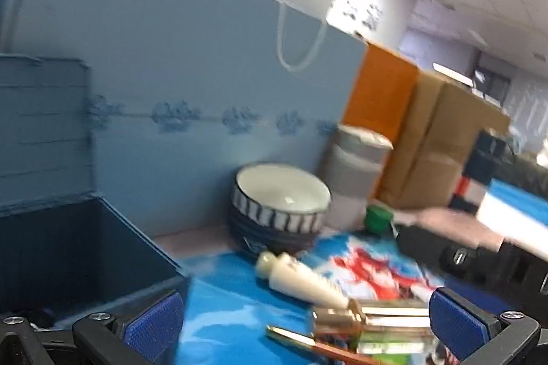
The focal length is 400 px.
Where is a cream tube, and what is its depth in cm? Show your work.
Pixel: (296, 279)
Opposite edges: (295, 298), (310, 268)
Apparent span = sqrt((310 - 295)**2 + (298 - 268)**2) = 34 px
Real span ~ 3.4 cm
Depth = focal length * real span / apparent span = 400 * 3.4 / 34 = 40.0 cm
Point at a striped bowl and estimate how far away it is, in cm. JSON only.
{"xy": [280, 202], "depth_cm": 41.7}
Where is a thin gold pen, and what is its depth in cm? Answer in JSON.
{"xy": [344, 353], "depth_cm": 30.4}
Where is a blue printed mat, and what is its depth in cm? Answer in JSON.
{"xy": [227, 345], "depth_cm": 30.2}
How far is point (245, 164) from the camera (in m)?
0.464
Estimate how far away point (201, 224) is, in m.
0.454
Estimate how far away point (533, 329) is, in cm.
8.4
